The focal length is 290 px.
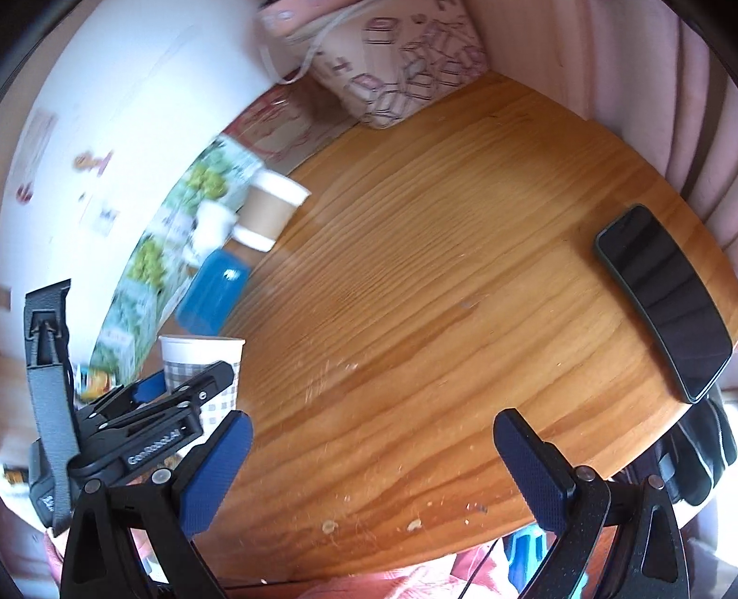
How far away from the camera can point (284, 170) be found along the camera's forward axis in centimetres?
38.1

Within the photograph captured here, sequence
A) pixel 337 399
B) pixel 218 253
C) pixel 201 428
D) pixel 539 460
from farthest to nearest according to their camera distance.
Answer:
pixel 218 253, pixel 337 399, pixel 201 428, pixel 539 460

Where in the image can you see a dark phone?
(662,296)

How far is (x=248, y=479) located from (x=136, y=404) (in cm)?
15.5

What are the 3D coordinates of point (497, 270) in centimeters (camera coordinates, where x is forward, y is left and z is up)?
(20.6, -9.7, 2.3)

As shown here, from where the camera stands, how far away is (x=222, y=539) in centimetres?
24.8

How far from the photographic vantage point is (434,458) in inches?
7.22

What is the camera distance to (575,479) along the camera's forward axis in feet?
0.183

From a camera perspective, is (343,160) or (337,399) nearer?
(337,399)

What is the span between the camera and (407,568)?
0.158 meters

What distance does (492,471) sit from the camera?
162mm

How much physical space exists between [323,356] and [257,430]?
11.5 centimetres

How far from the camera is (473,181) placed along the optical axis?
23.9 centimetres

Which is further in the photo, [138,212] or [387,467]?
[138,212]

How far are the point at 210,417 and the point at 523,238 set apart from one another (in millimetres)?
270

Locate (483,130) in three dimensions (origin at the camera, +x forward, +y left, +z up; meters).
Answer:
(0.252, -0.117, 0.180)

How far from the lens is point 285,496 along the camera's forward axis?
228mm

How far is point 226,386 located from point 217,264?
17.3cm
